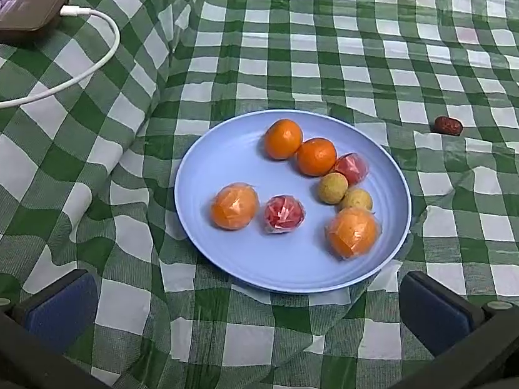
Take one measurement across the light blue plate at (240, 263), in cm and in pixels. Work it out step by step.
Actual size ≈ 19.8 cm
Opposite edges: (174, 194), (412, 208)
Apparent size = √((412 - 174)² + (208 - 194)²) = 238 px
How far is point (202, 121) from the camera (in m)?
0.468
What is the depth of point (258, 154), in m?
0.433
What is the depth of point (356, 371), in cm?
29.7
